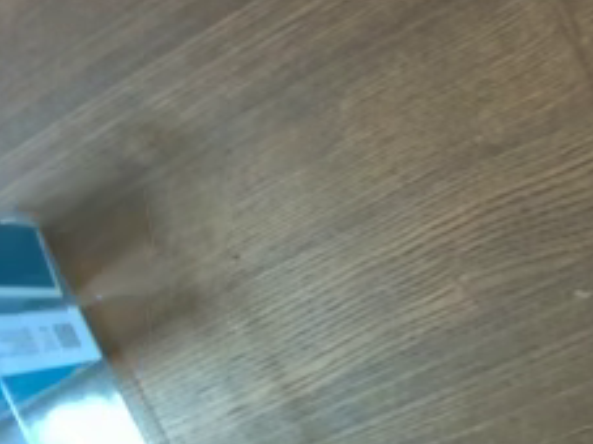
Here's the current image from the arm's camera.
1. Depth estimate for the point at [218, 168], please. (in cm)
It's about 36.4 centimetres away.
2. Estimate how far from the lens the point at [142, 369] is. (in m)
About 0.376 metres.
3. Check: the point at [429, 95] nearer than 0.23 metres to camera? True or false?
False.
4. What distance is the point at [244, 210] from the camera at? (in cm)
35.8 centimetres or so.
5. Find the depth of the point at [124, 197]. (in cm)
It's about 38.2 centimetres away.
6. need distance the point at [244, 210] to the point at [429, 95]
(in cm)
Roughly 8.9 centimetres.
